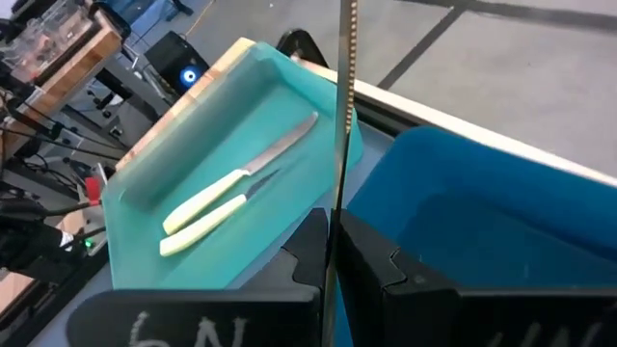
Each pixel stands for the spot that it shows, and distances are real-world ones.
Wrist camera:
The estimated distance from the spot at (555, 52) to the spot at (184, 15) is 143.7 inches.
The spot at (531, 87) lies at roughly 45.6 inches from the camera.
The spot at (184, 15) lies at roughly 142.2 inches from the camera.
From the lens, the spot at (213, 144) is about 15.5 inches away.
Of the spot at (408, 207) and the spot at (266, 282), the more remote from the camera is the spot at (408, 207).
